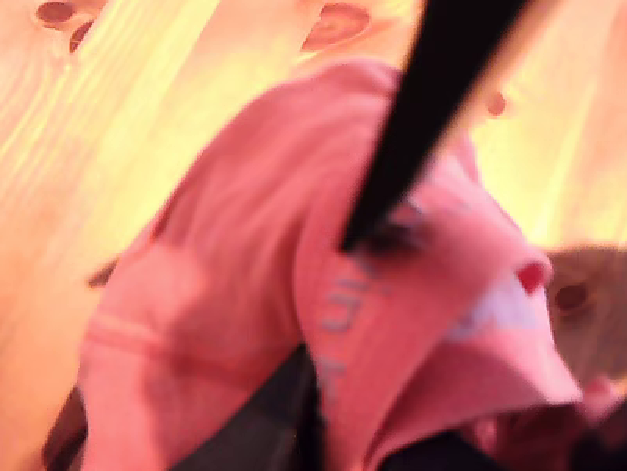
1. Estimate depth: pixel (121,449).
about 6 inches
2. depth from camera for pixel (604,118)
about 14 inches
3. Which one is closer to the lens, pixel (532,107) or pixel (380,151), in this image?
pixel (380,151)
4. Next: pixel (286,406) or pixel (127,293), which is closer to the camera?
pixel (286,406)
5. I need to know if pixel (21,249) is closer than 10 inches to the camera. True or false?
false
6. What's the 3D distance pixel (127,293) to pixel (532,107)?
about 10 inches
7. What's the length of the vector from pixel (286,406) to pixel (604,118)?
about 12 inches
